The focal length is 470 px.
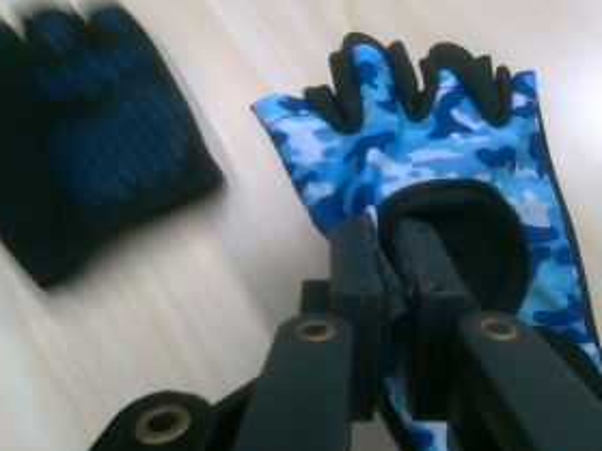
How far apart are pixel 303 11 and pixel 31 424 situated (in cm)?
20.1

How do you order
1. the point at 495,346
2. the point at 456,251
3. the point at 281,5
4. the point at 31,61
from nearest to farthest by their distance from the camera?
the point at 495,346 → the point at 456,251 → the point at 31,61 → the point at 281,5

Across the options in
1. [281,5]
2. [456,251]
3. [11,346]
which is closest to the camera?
[456,251]

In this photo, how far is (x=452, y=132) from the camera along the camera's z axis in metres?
0.123

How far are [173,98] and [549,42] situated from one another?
19.1cm

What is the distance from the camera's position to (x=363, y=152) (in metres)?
0.117

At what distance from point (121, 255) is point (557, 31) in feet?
0.789

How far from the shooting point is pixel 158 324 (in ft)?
0.525

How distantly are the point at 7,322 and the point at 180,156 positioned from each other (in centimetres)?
7.9

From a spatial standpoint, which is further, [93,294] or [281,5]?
[281,5]

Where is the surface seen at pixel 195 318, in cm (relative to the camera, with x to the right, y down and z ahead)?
(-3.5, 3.1, 16.2)

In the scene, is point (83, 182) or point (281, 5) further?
point (281, 5)

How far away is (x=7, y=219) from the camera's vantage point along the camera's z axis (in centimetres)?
16.4

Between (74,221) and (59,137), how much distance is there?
35mm

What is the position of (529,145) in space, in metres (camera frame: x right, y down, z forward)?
(0.064, -0.022, 0.126)

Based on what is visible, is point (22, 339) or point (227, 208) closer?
point (22, 339)

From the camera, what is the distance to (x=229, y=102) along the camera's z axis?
0.201 m

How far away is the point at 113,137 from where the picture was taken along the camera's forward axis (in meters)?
0.181

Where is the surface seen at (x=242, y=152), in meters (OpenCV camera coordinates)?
(-0.023, -0.030, 0.191)

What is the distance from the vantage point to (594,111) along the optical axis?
21.8 cm

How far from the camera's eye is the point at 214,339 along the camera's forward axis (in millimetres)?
159

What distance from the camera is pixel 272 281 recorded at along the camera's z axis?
0.555 feet

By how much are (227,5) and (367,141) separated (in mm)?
146
